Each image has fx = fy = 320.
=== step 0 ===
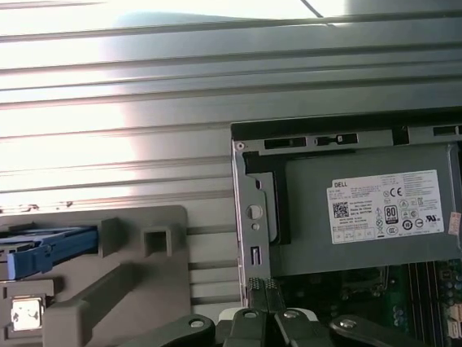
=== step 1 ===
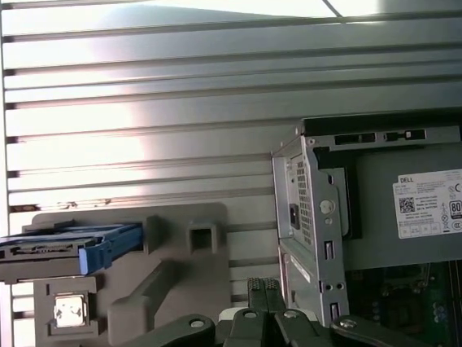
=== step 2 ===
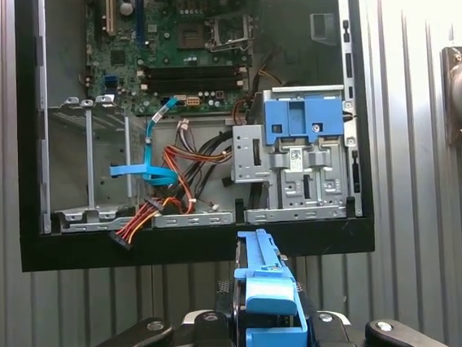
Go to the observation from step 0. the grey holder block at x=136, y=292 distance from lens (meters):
0.37
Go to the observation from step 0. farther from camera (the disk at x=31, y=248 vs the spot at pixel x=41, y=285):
spot at pixel x=41, y=285
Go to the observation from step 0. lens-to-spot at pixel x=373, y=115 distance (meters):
0.20
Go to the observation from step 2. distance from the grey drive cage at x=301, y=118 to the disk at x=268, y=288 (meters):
0.25
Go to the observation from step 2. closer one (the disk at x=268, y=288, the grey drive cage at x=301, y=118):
disk
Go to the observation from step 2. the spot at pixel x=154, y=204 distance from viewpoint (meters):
0.33
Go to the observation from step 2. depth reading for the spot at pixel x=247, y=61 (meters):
0.49
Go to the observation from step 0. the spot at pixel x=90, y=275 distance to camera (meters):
0.37
